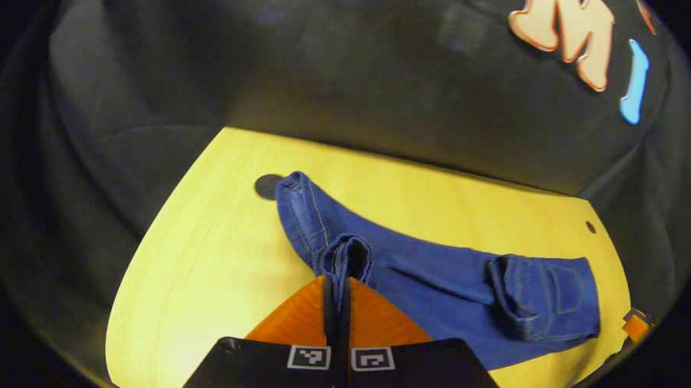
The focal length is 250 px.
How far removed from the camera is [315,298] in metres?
0.115

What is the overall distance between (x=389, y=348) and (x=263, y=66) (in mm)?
377

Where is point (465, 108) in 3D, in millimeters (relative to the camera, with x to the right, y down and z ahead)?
(201, -158, 356)

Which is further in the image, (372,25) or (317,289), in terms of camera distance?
(372,25)

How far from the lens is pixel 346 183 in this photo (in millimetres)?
413

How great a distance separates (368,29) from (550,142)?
0.464 meters

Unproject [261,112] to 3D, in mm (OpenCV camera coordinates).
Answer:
(-140, -152, 374)

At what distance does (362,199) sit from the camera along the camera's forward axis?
1.296 ft

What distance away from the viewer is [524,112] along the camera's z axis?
1.143ft

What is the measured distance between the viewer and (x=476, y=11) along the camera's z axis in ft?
0.691

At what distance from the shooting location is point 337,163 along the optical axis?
0.441m

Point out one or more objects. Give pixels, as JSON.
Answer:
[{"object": "yellow worktop", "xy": [196, 281]}, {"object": "jeans", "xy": [452, 281]}]

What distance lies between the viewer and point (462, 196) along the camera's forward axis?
17.88 inches

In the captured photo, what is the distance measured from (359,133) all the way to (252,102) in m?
0.190

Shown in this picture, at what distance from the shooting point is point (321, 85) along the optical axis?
0.332m

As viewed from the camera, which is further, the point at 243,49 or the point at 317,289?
the point at 243,49

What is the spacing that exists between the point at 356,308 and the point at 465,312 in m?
0.227

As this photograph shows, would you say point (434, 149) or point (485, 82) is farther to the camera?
point (434, 149)
